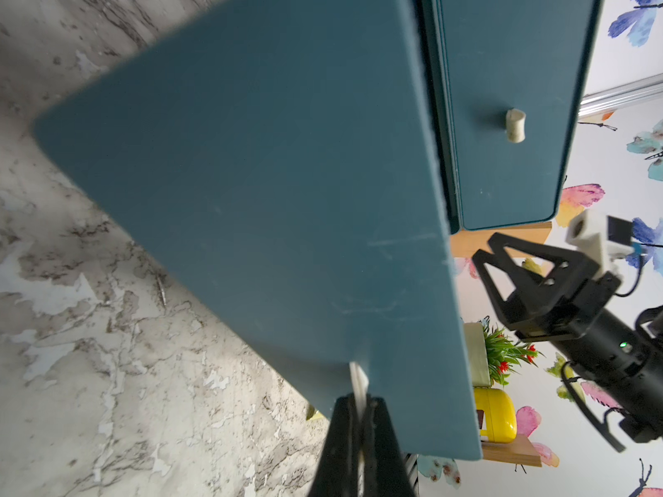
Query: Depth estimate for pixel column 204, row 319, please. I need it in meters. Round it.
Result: 0.18
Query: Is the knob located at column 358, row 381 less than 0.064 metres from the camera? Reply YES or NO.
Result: NO
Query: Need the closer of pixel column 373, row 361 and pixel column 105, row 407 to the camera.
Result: pixel column 373, row 361
